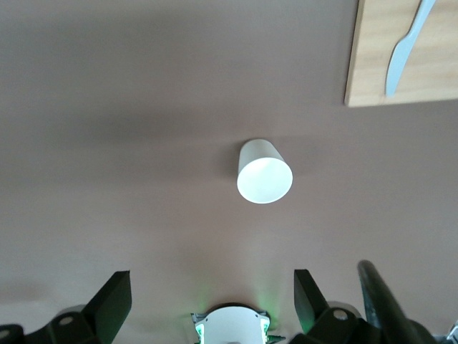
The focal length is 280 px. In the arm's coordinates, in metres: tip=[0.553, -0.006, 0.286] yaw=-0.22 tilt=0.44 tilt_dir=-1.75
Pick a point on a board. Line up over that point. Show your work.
Board: pixel (429, 72)
Where the gripper would land: (216, 110)
Gap right in the image ≈ 0.298 m
Gap up in the image ≈ 0.052 m
Image right, in the arm's axes = (cos(yaw), sin(yaw)) = (cos(-0.22), sin(-0.22)) = (0.976, -0.218)
Image up, in the arm's axes = (-sin(yaw), cos(yaw)) = (0.218, 0.976)
Move = gap right × image right + gap up × image up = 0.298 × (0.976, -0.218) + 0.052 × (0.218, 0.976) = (0.302, -0.014) m
New position = tip + move = (0.553, -0.006) + (0.302, -0.014) = (0.855, -0.020) m
Length of the move = √(0.302² + (-0.014)²) = 0.302 m
Lined up before the move (within 0.02 m)? 0.302 ≥ 0.02, so no
